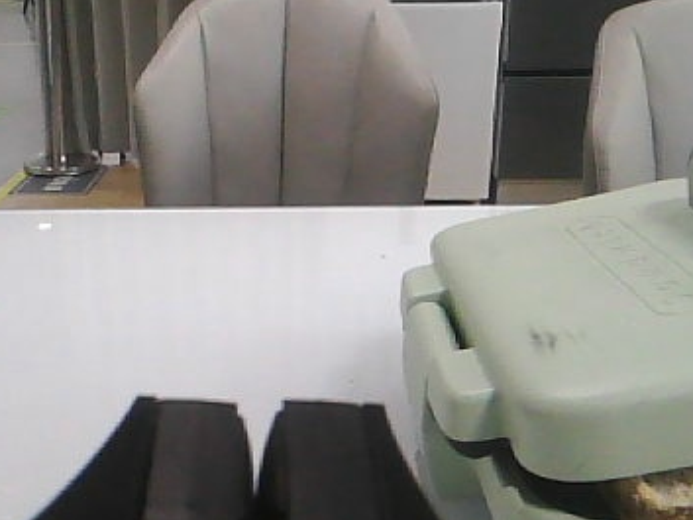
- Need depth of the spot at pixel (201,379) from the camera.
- ~23.5in.
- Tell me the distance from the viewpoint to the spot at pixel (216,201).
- ~64.7in.
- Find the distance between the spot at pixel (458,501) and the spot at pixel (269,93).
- ~48.4in.
